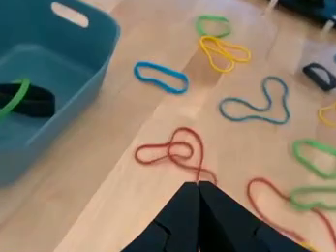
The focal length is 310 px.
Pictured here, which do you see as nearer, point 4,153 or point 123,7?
point 4,153

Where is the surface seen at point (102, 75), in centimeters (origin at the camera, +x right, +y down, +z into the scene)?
(-6.8, -5.2, 32.3)

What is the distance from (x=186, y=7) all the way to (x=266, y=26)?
140mm

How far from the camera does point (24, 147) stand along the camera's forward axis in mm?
236

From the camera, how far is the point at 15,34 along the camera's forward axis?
36.0 centimetres

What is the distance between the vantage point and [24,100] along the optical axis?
30.8cm

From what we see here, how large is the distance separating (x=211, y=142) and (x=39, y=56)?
228mm

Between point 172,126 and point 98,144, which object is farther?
point 172,126

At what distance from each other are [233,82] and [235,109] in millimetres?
49

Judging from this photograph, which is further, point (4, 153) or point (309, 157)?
point (309, 157)

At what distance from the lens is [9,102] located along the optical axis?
297mm

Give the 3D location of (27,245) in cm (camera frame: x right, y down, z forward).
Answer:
(-11.2, 9.6, 24.1)

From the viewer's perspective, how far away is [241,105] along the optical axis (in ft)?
1.33

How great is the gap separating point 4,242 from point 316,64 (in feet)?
1.54

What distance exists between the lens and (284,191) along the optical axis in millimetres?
335

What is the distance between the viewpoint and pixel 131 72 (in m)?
0.40

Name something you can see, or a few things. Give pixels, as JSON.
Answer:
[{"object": "red looped band", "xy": [174, 149]}]

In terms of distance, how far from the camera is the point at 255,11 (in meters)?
0.57
